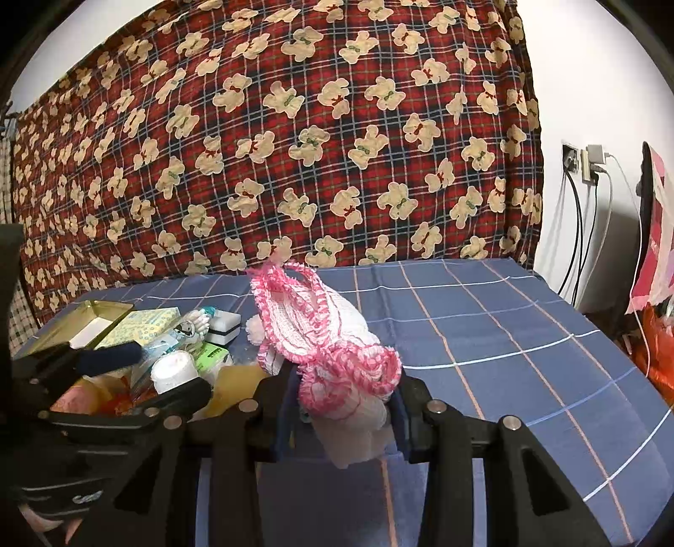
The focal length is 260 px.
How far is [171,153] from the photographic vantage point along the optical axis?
14.37 inches

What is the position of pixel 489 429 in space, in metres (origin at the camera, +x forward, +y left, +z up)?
(0.066, -0.049, -0.046)

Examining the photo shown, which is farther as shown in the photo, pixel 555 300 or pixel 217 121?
pixel 217 121

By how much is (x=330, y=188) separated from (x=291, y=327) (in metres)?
0.390

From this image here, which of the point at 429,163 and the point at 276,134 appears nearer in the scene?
the point at 276,134

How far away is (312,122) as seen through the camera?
378 millimetres

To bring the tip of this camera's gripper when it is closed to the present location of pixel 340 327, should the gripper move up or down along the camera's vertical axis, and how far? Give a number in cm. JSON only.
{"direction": "up", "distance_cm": 2.0}

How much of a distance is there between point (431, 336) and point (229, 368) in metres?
0.216

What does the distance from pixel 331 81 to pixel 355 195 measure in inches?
8.83

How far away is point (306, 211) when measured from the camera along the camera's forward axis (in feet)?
1.516

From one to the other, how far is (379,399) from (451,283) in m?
0.365

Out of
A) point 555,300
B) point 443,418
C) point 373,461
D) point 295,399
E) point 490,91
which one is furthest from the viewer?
point 490,91

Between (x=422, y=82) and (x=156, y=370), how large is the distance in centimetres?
55.7

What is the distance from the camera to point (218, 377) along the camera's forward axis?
0.607ft

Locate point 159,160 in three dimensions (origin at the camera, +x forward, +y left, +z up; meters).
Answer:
(0.368, 0.351, 0.252)

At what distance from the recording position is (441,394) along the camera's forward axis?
0.671ft

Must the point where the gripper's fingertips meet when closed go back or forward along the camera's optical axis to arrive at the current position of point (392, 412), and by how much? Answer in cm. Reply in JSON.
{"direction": "back", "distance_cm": 4.2}

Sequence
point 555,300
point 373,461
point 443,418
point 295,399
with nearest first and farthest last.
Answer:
1. point 443,418
2. point 295,399
3. point 373,461
4. point 555,300

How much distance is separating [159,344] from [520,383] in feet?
1.095

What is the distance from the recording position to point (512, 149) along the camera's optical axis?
0.382 m

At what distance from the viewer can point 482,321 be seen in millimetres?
299

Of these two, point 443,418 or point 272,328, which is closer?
point 443,418

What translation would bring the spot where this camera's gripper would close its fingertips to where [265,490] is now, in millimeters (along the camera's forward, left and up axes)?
(4, 52, -102)

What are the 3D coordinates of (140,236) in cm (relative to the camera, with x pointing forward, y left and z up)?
(43.7, 43.9, 11.8)

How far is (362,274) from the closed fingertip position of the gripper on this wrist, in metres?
0.339

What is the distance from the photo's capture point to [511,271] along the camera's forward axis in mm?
424

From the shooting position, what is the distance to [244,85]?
32.4cm
